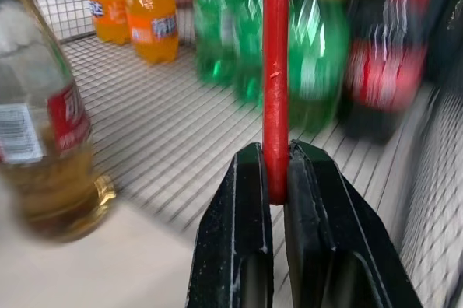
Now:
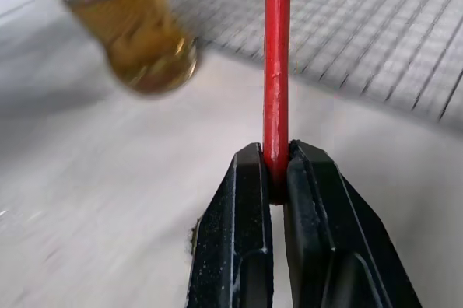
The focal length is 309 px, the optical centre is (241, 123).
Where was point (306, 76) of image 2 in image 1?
hidden
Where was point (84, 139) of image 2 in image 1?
out of view
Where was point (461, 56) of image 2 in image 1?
hidden
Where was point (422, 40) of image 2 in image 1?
hidden
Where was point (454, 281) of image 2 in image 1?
out of view
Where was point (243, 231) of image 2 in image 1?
on the gripper
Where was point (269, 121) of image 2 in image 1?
moved
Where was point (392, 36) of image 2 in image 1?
hidden
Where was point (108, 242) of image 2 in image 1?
out of view
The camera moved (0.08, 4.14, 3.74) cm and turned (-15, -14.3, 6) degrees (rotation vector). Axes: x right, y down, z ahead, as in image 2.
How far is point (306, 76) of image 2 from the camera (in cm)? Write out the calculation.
Match in image 1: hidden, so can't triangulate
Depth ≈ 19.1 cm
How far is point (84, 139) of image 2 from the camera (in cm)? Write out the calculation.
Match in image 1: out of view, so can't triangulate
Depth ≈ 19.9 cm
